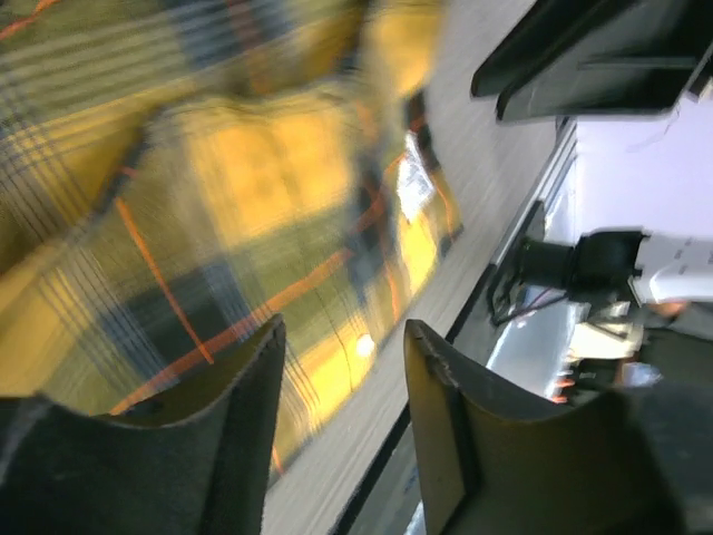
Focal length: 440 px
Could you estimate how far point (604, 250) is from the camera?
About 0.497 meters from the camera.
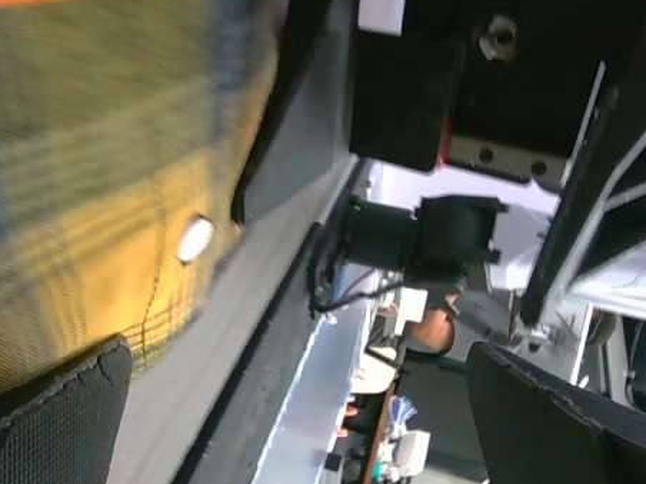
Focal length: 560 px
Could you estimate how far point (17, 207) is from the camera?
About 0.100 meters from the camera.
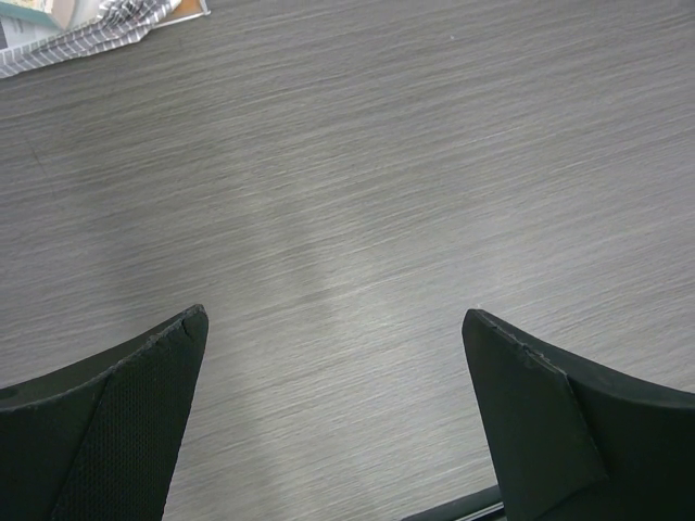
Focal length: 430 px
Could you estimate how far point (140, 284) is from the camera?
About 0.385 meters from the camera.
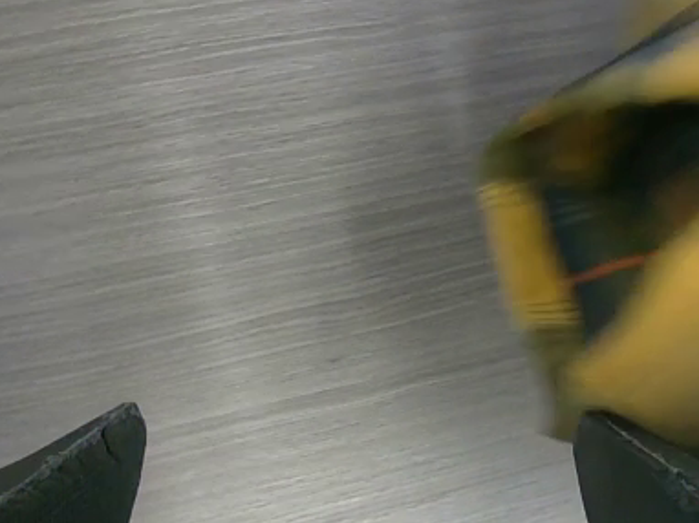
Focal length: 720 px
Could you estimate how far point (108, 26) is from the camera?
About 0.396 meters from the camera.
